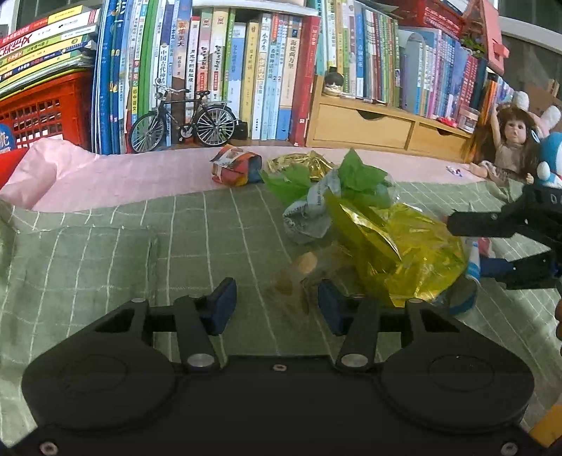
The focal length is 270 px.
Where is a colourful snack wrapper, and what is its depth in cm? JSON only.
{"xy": [234, 168], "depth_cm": 27.1}
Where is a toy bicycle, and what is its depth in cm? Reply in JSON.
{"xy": [182, 119], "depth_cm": 37.2}
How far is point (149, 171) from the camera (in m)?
0.299
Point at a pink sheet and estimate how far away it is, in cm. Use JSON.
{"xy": [105, 175], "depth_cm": 28.0}
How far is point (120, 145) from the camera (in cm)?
33.6
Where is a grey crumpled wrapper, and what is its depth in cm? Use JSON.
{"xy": [308, 217], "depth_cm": 19.1}
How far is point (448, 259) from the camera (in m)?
0.149
